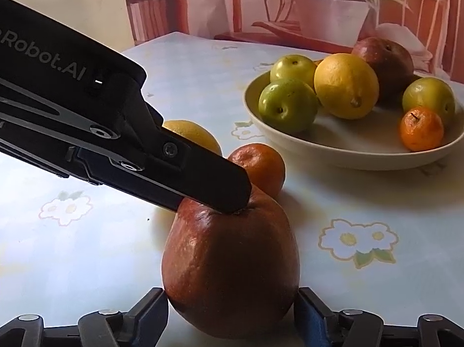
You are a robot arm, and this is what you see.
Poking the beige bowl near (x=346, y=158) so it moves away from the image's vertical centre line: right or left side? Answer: left
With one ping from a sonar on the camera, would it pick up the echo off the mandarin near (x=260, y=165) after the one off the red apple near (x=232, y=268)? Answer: yes
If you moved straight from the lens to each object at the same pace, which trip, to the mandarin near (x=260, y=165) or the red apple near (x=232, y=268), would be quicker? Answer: the red apple
